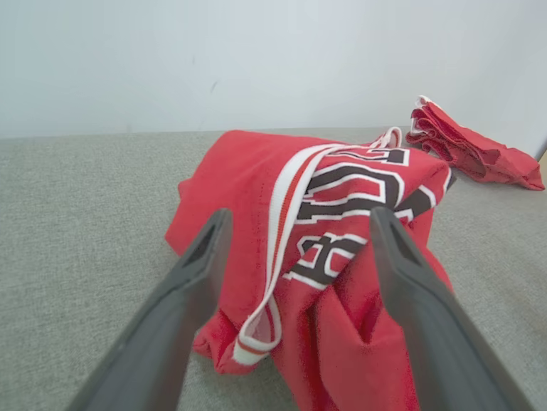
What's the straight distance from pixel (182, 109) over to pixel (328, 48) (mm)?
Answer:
About 256 millimeters
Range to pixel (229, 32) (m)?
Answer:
About 0.480 meters
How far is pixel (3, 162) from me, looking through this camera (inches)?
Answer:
About 10.4 inches
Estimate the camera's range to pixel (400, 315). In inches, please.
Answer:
About 3.1 inches
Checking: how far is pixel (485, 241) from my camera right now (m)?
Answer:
About 0.294 meters
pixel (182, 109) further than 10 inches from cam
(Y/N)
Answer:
Y
